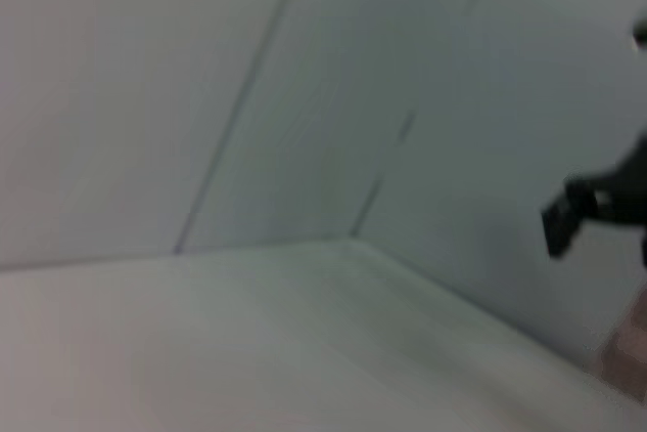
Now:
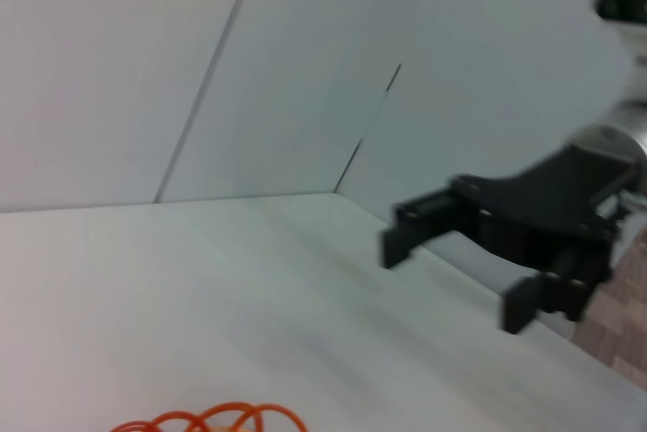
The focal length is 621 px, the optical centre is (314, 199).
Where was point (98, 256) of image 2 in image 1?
[125, 307]
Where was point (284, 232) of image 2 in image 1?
[304, 277]
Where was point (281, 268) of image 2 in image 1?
[301, 313]
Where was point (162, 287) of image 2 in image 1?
[186, 335]
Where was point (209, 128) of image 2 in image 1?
[228, 179]
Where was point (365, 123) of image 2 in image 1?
[380, 167]
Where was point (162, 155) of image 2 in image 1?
[184, 206]
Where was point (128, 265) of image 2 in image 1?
[153, 315]
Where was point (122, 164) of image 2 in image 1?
[146, 217]
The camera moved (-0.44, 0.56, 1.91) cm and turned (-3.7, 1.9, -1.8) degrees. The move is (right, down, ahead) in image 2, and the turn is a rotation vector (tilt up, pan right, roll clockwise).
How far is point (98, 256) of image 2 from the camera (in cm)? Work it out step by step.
In image 1: (125, 307)
Lens distortion: small
Without the rotation = (125, 307) rotated by (3.7, -1.9, 1.8) degrees = (101, 261)
Disparity in y = 261 - 256 = 5 px, too small to triangulate
Depth ≈ 47.4 cm
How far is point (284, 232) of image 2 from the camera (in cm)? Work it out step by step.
In image 1: (304, 277)
Lens distortion: small
Without the rotation = (304, 277) rotated by (3.7, -1.9, 1.8) degrees = (282, 236)
Disparity in y = 236 - 232 = 4 px, too small to triangulate
Depth ≈ 68.7 cm
